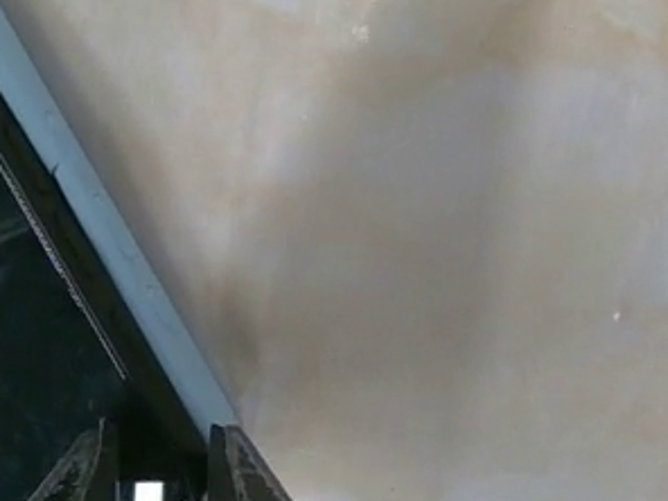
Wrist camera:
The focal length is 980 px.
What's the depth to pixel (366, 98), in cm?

13.9 cm from the camera.

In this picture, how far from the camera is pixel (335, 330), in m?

I'd say 0.152 m.

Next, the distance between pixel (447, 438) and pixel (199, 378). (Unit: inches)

About 1.6 in apart.

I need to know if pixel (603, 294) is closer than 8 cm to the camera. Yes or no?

No.

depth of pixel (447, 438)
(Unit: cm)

Around 15.4 cm.

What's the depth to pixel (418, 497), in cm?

I'd say 15.9 cm.

